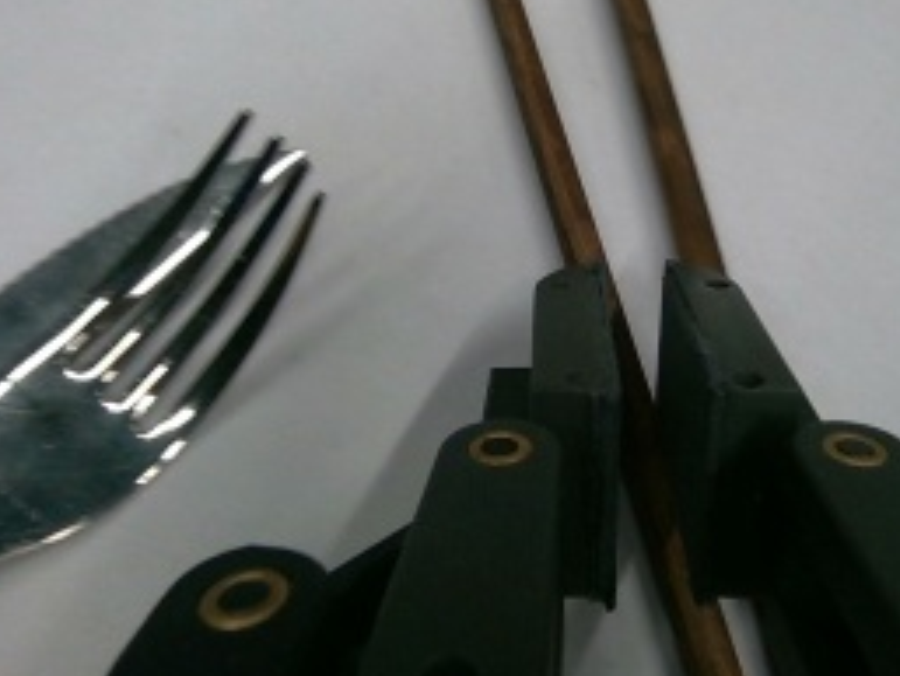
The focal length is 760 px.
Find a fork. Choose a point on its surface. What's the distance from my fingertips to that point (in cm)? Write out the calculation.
Where the fingertips would meet: pixel (628, 330), depth ≈ 11.4 cm
Fork: pixel (64, 439), depth ≈ 10.0 cm
Forward = object depth - fingertip depth = 10.0 - 11.4 = -1.4 cm
Right of the fingertips ≈ -7.6 cm
Down from the fingertips ≈ 1.4 cm
Total distance = √(forward² + right² + down²) = √((-1.4)² + (-7.6)² + 1.4²) = 7.9 cm
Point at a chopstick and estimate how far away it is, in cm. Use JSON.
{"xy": [702, 632], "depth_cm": 9.9}
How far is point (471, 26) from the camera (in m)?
0.14
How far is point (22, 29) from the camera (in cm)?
12.8
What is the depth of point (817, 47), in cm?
14.3
